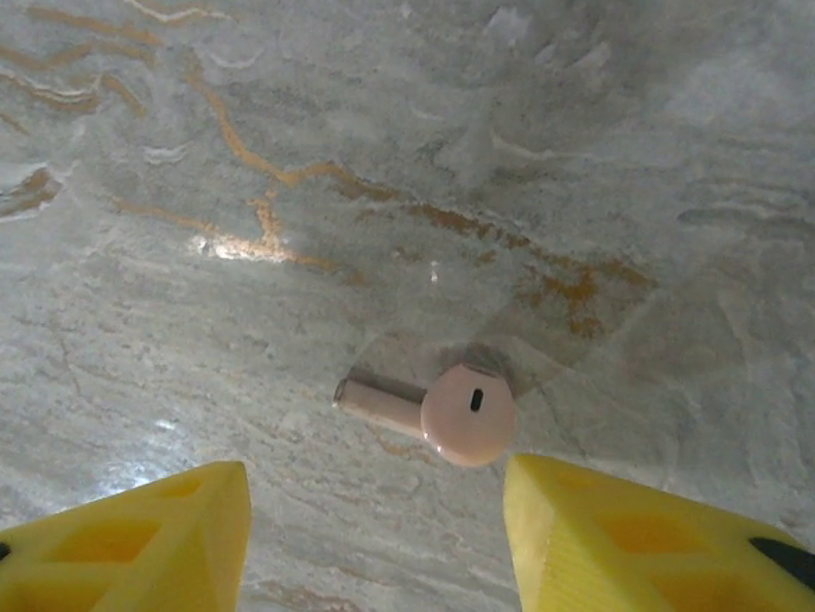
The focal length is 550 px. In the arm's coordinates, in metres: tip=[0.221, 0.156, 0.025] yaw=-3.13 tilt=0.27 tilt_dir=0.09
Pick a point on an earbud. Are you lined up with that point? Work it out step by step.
Earbud: at (460, 414)
Going straight down, the gripper lands at: (396, 427)
Offset right in the image: about 0.013 m
Offset up in the image: about 0.009 m
Image right, in the arm's axes = (cos(yaw), sin(yaw)) = (cos(-3.13), sin(-3.13)) = (-1.000, -0.012)
Image up, in the arm's axes = (-sin(yaw), cos(yaw)) = (0.012, -1.000)
Move = offset right * image right + offset up * image up = 0.013 * (-1.000, -0.012) + 0.009 * (0.012, -1.000) = (-0.013, -0.009) m
Goal = tip + move = (0.221, 0.156) + (-0.013, -0.009) = (0.208, 0.147) m
Length of the move = sqrt((-0.013)^2 + (-0.009)^2) = 0.016 m
Lined up (within 0.02 m)? 0.016 < 0.02, so yes
